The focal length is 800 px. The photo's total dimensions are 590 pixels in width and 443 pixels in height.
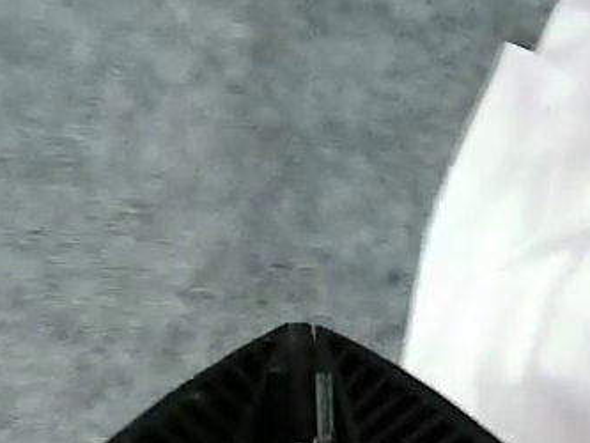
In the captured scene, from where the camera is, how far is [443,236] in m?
0.20

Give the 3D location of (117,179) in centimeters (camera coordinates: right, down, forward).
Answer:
(-4.2, -1.0, 19.6)

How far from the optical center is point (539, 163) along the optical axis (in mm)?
192

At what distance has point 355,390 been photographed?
0.11 m

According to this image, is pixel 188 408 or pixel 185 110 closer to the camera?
pixel 188 408

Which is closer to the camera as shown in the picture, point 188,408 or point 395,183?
point 188,408

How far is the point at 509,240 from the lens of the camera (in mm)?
197

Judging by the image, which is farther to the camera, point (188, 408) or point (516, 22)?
point (516, 22)

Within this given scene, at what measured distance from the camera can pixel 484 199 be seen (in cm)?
19.5

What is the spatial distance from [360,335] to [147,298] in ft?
0.18

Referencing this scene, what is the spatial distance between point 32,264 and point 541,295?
12.7 centimetres

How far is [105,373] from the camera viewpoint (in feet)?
0.69

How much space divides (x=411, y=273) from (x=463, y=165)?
0.098 ft

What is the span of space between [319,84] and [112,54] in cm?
4.8

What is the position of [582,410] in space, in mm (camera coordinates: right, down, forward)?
(76, 50, 210)

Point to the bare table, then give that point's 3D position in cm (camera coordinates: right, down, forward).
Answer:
[62, 64], at (-5.3, -3.6, 18.9)

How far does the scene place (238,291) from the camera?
0.20 m

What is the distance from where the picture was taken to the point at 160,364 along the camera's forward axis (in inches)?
8.24
